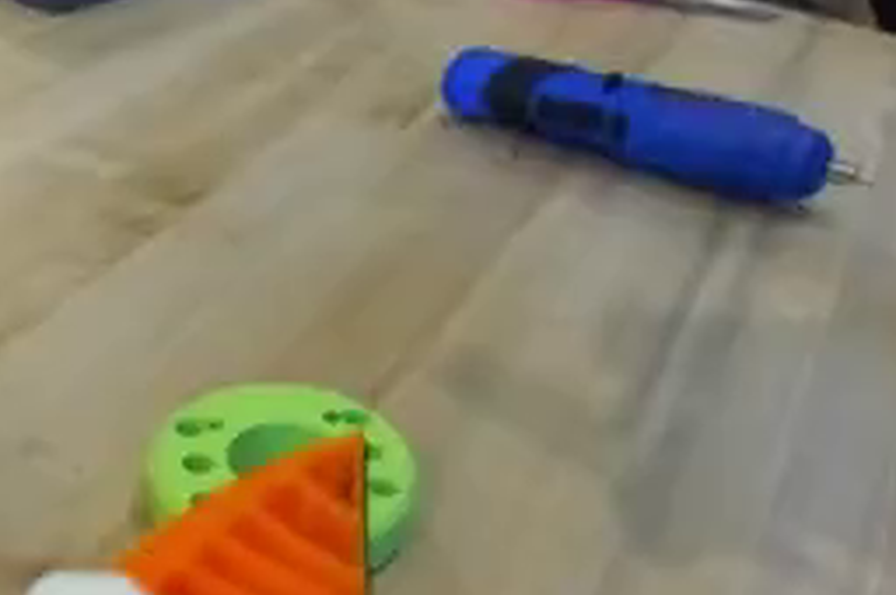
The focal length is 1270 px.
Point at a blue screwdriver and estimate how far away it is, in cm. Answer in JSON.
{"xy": [638, 127], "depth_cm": 64.9}
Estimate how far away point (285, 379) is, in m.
0.487
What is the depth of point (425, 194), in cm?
62.7
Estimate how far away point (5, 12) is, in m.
0.755
